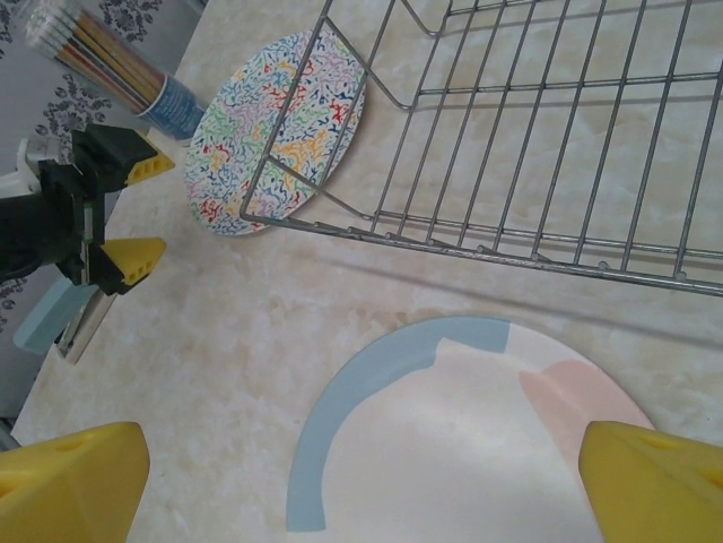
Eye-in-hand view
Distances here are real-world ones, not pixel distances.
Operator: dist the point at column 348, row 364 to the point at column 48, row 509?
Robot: roughly 28.2 centimetres
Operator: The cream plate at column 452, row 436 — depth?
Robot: roughly 29.0 centimetres
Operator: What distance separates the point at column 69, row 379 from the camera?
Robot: roughly 54.5 centimetres
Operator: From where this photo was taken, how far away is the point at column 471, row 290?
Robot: roughly 31.8 centimetres
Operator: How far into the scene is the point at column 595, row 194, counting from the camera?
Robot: roughly 29.3 centimetres
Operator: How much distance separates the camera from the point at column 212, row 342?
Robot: roughly 43.6 centimetres
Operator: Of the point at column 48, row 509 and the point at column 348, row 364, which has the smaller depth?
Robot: the point at column 48, row 509
